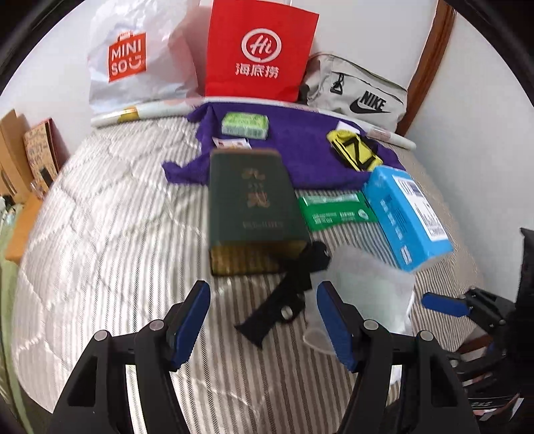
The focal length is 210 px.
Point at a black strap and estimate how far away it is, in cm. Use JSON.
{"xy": [284, 300], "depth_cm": 18.6}
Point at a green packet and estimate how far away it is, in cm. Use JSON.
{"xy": [337, 210], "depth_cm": 26.3}
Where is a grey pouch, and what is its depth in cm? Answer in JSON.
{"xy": [360, 93], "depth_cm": 39.3}
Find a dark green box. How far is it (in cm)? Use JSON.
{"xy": [254, 207], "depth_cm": 16.0}
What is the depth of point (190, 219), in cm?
21.9
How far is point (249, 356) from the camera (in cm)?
15.2
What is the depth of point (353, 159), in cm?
30.4
